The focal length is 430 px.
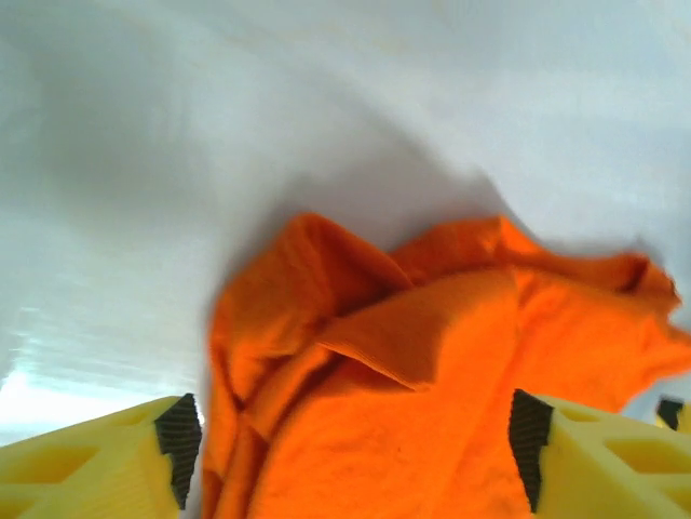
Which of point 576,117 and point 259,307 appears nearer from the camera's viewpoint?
point 259,307

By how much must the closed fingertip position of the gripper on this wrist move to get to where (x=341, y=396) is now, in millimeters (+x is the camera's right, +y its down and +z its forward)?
(-3, 8, 39)

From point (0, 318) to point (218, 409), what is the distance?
0.217 feet

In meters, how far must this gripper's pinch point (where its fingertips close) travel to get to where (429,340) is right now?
0.045

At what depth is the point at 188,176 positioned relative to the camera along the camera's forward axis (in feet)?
0.386

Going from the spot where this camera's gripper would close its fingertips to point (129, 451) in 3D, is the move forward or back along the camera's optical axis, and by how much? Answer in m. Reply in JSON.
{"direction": "back", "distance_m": 0.026}

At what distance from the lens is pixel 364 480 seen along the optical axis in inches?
6.46

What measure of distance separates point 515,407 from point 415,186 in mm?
86

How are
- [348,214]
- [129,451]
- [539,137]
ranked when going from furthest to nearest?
[539,137]
[348,214]
[129,451]

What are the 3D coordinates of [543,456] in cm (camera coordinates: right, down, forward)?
(3.7, 3.7, 7.9)

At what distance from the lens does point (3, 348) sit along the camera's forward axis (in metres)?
0.112

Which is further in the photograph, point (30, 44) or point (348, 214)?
point (348, 214)

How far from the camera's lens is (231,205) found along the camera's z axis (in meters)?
0.126

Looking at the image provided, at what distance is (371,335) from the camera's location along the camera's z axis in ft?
0.415

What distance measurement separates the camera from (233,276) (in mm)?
135

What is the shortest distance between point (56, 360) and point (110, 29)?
9.0cm

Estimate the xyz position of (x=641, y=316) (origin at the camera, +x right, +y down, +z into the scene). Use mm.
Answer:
(152, 29, 216)

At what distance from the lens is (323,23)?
11.8cm

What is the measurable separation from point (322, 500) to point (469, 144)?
0.144 meters

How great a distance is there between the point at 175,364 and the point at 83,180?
0.208 ft

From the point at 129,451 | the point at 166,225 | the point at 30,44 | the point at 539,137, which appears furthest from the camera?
the point at 539,137

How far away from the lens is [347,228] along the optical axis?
0.148m

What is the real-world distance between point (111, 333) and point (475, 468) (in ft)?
0.584

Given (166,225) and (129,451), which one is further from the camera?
(166,225)

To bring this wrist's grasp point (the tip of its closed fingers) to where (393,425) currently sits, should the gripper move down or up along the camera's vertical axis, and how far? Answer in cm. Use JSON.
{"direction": "down", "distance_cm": 2.7}

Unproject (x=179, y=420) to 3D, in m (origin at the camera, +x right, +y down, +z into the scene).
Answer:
(-0.034, 0.033, 0.085)

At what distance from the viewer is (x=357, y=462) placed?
15.8 cm
